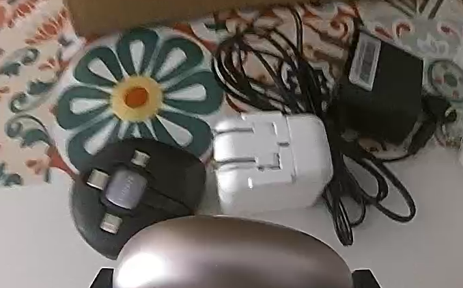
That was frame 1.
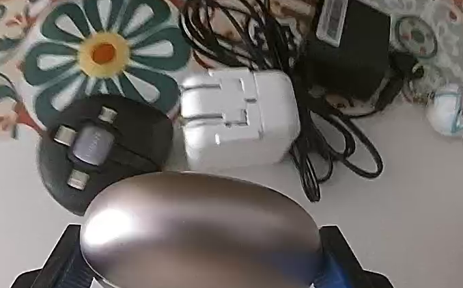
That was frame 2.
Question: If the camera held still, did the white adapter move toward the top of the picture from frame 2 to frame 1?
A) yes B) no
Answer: B

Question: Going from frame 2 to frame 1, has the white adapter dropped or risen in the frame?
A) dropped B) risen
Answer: A

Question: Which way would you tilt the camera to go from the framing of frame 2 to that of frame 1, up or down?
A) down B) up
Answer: B

